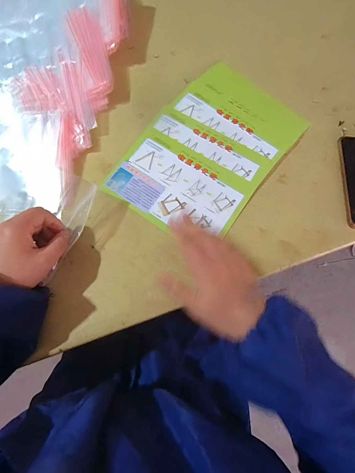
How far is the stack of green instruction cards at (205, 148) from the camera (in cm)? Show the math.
Endpoints: (256, 86), (151, 221)
Physical size ≈ 28.7 cm
Size in the image = √((256 − 151)² + (221 − 86)²) = 171 px
Focal length ≈ 250 px
Depth = focal length × physical size ÷ size in the image = 250 × 28.7 ÷ 171 = 42.0 cm
